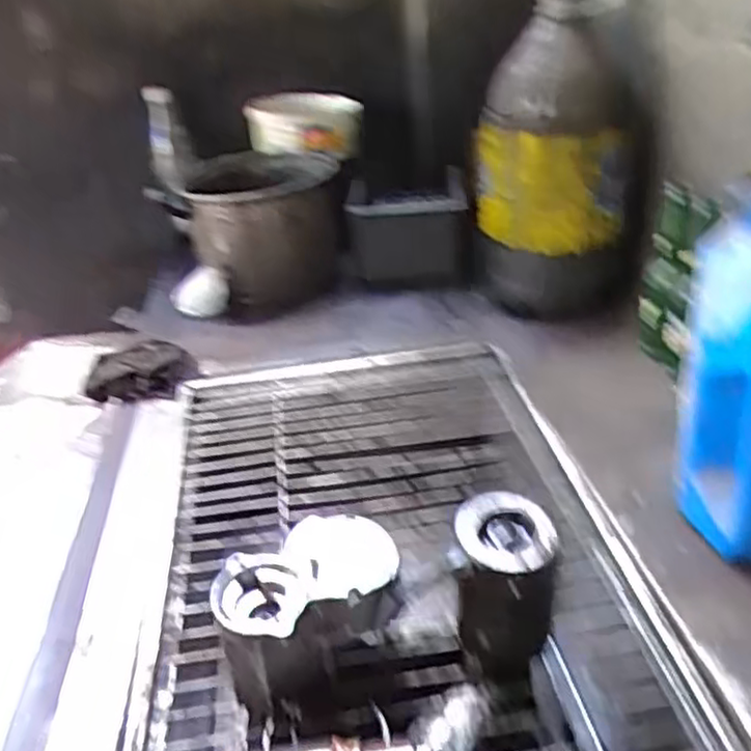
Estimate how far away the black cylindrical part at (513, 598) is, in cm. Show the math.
Opposite edges: (504, 491), (512, 680)
Real size ≈ 14.7 cm
Size in pixels = √((512 − 504)² + (680 − 491)²) = 189 px
Focal length ≈ 730 px
Depth = focal length × real size / size in pixels = 730 × 14.7 / 189 = 56.8 cm
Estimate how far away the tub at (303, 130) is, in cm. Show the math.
Opposite edges: (243, 114), (361, 124)
Real size ≈ 21.5 cm
Size in pixels = √((361 − 243)² + (124 − 114)²) = 118 px
Depth = focal length × real size / size in pixels = 730 × 21.5 / 118 = 133.0 cm
